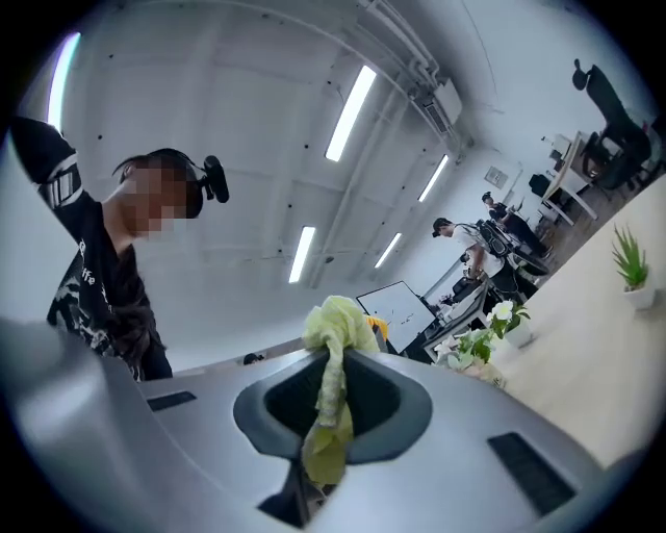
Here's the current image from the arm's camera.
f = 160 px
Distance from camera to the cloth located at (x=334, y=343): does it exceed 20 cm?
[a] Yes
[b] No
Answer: b
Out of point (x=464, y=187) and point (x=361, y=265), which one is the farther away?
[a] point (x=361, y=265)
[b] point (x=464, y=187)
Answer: a
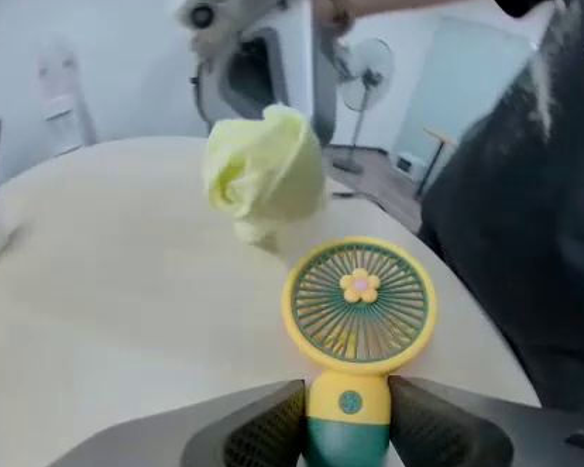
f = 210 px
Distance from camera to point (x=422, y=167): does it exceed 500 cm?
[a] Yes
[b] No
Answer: b
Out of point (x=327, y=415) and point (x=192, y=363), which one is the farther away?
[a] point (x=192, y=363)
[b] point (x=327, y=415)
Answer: a
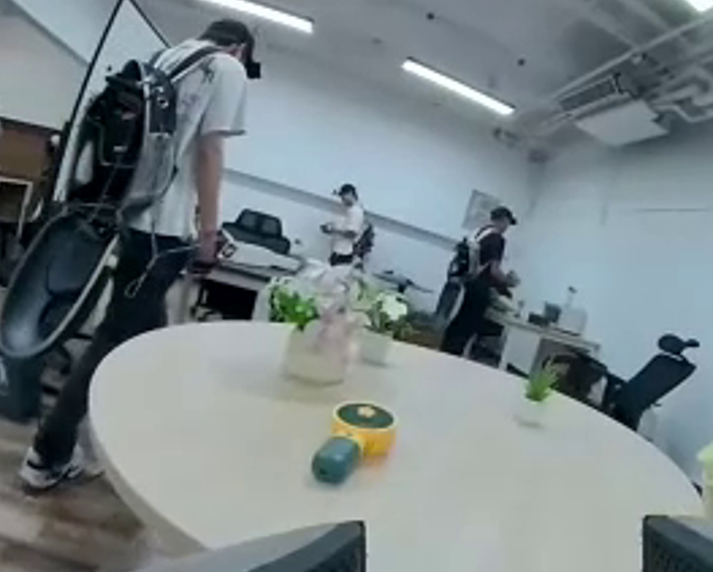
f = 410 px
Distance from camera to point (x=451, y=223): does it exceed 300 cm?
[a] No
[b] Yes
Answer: b
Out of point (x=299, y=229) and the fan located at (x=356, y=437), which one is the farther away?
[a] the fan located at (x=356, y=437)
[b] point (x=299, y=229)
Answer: b
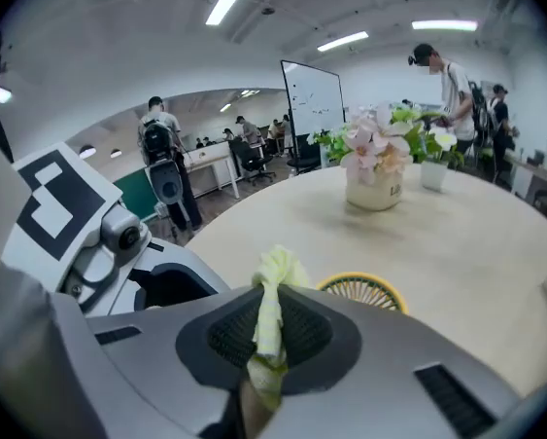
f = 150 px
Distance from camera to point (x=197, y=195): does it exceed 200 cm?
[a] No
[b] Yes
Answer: b
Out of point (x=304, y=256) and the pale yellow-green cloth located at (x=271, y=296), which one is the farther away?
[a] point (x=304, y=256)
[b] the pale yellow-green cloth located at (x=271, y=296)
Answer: a
